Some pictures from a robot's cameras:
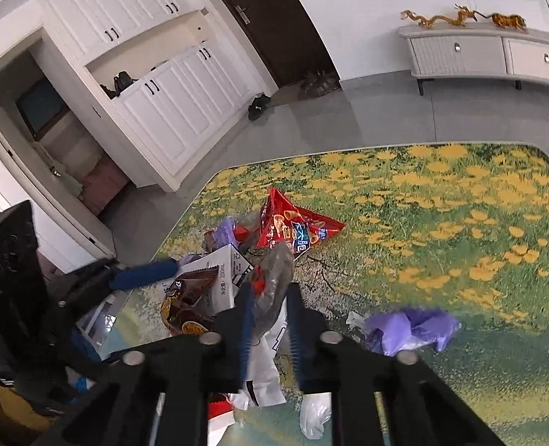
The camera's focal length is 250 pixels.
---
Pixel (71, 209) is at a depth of 1.4 m.
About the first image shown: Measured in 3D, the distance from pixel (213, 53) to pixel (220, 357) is 2.7 m.
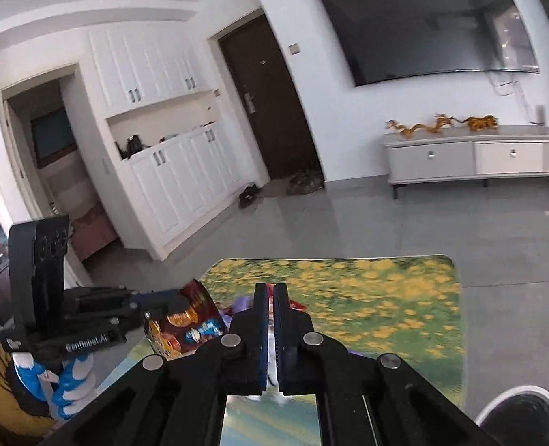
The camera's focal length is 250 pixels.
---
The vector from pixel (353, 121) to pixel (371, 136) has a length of 0.2 m.
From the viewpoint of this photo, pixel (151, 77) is 1.9 m away.
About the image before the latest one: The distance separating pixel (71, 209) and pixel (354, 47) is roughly 2.4 m.
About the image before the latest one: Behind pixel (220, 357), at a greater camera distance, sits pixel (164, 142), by 1.7 m.
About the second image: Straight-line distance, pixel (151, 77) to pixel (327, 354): 2.6 m.
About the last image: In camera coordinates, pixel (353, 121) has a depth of 1.7 m.
